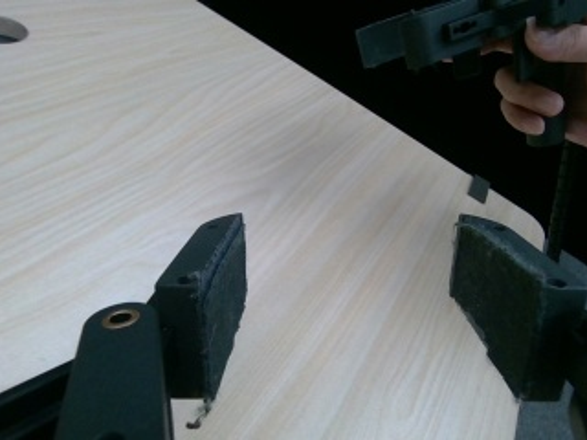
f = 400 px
> Find the depth of the point at column 92, row 275. Measure in millimeters. Digits only.
233
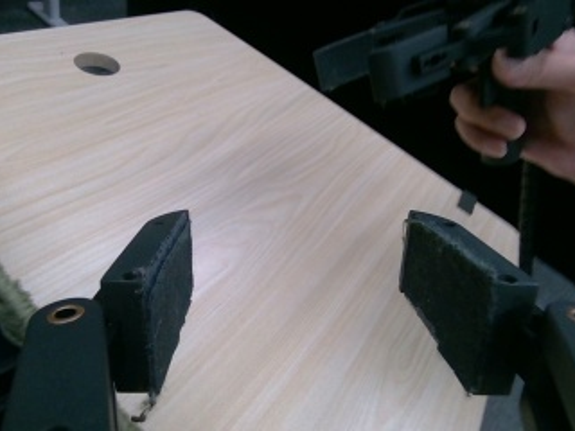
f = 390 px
> Find the depth of the point at column 31, row 164. Measure in millimeters. Digits only.
311
